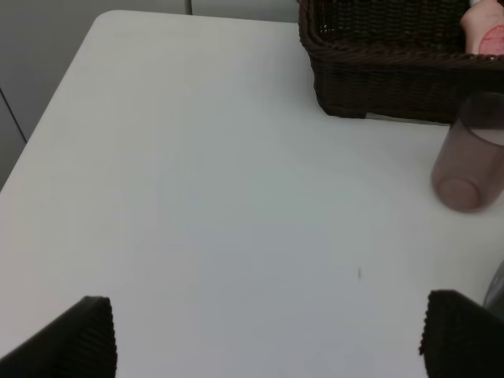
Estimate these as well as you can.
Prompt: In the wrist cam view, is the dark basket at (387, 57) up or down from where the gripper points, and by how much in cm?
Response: up: 1.6

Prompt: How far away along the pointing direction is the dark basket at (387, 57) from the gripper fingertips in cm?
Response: 35.9

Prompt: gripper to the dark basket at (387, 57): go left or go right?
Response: right

